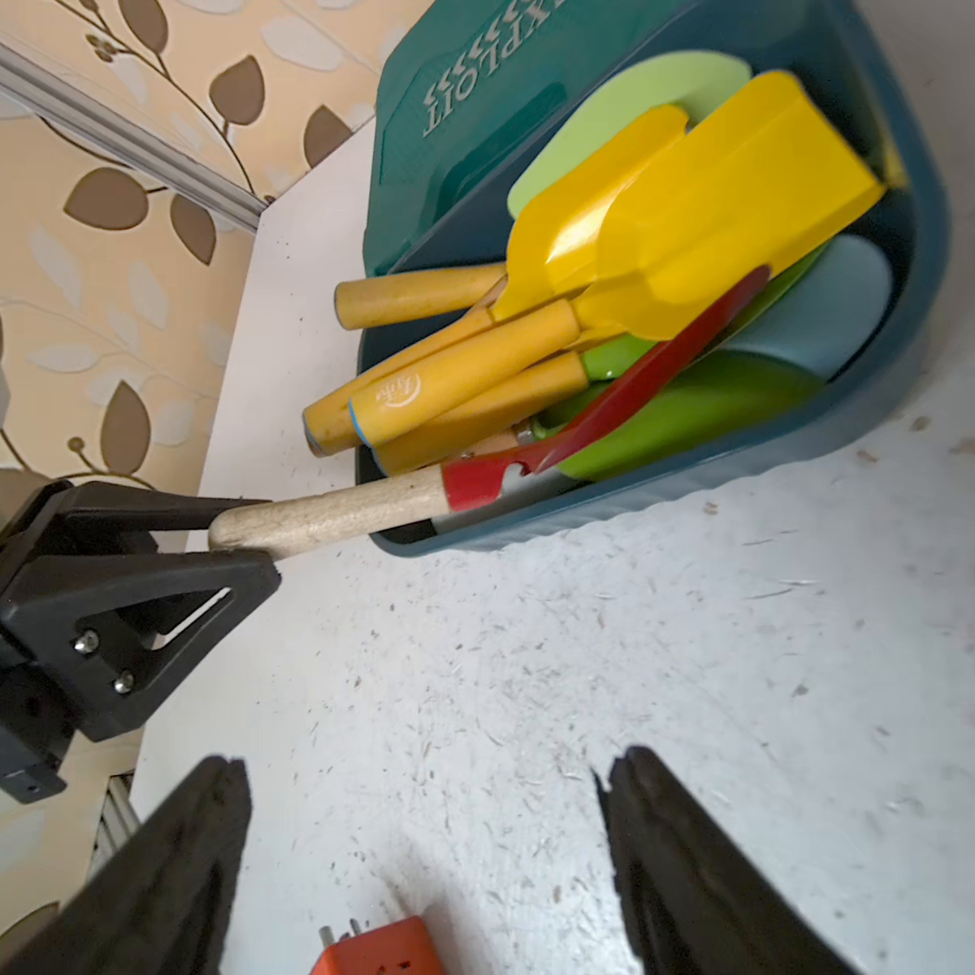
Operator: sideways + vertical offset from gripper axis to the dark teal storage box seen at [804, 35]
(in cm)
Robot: 12.6 cm to the right, then 12.9 cm up
